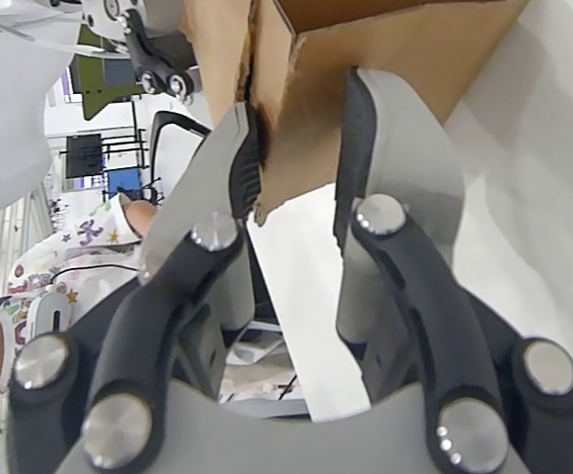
Q: Which is closer to where the photo was taken from, the point at [118, 82] or the point at [436, 301]? Format: JSON
A: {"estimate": "point at [436, 301]"}
Q: Compute the depth of the point at [68, 426] in camera coordinates. (Unit: cm) Format: JSON
A: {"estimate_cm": 7.2}
Q: how far away is the point at [359, 431] from the camera in this shot
(Unit: cm) Format: JSON
A: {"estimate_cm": 7.0}
Q: Depth comparison between the point at [69, 377] and the point at [495, 110]: which is farther? Format: JSON
A: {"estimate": "point at [495, 110]"}
Q: What's the depth of the point at [519, 261] in this frame (cm)? Format: JSON
A: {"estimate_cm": 15.2}
